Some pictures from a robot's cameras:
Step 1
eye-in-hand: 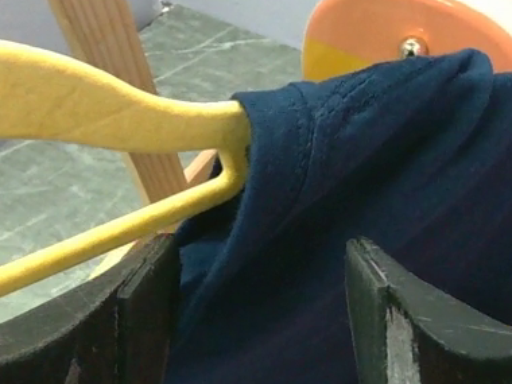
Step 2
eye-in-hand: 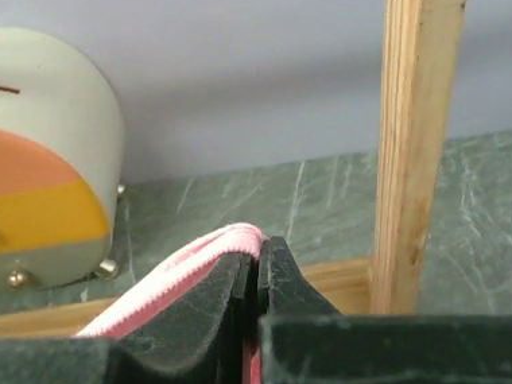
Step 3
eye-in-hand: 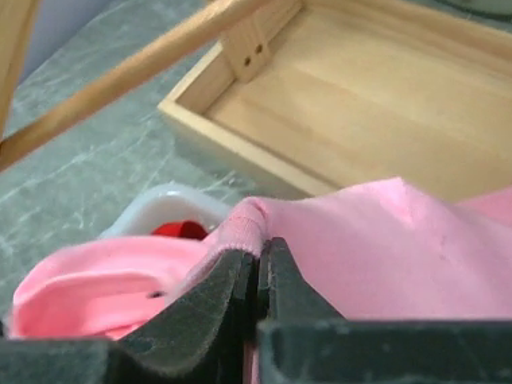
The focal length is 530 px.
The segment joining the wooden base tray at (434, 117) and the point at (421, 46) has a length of 9.3cm.
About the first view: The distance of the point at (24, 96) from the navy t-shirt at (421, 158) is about 10.7cm.
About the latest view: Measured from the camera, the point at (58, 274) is 37.4cm away.
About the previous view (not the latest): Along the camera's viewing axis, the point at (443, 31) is 18.3cm out.
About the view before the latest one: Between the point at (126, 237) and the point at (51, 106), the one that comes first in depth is the point at (51, 106).
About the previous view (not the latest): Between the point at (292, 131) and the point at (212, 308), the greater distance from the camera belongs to the point at (292, 131).
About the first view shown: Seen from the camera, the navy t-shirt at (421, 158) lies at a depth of 15.5cm.
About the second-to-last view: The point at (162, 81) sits 61.4cm from the camera.
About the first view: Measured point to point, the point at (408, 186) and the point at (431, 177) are 0.8cm apart.
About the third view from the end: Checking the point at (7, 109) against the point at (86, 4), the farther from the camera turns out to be the point at (86, 4).
